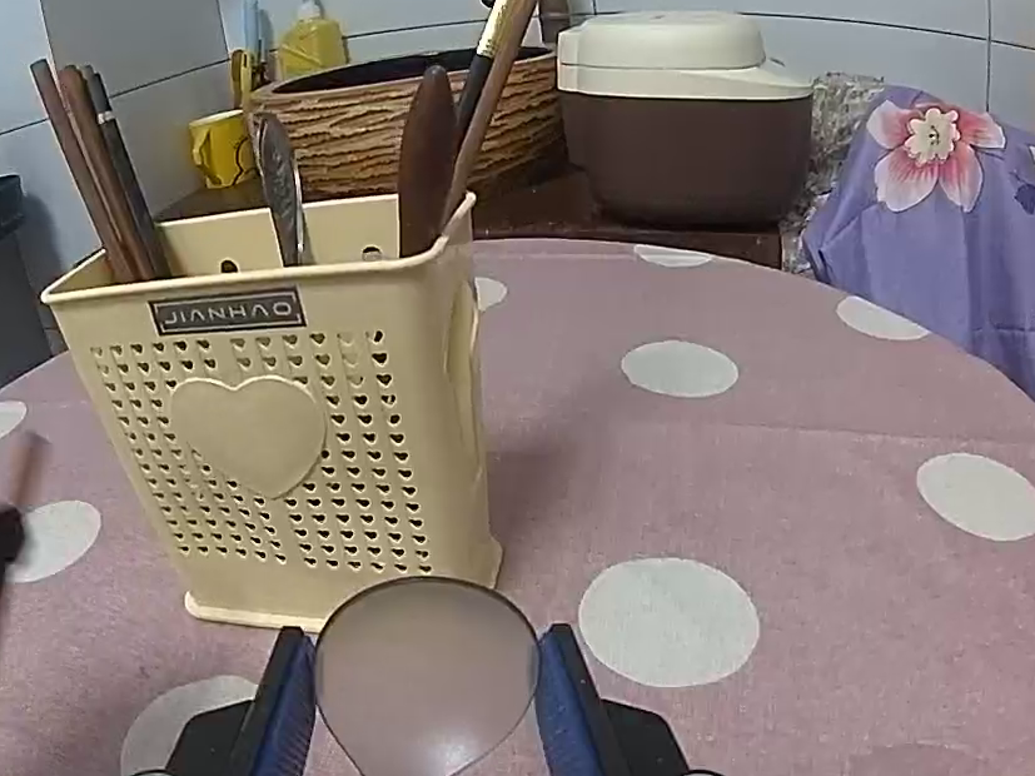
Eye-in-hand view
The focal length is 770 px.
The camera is 22.6 centimeters above the table.
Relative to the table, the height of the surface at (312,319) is 14.0 centimeters.
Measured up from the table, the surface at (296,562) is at 3.8 centimeters.
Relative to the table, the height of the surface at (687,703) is 0.0 centimeters.
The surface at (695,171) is 6.1 centimeters above the table.
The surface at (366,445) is 9.4 centimeters above the table.
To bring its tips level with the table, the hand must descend 12.4 centimeters.
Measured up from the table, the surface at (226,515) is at 5.9 centimeters.
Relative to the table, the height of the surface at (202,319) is 14.3 centimeters.
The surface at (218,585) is 1.9 centimeters above the table.
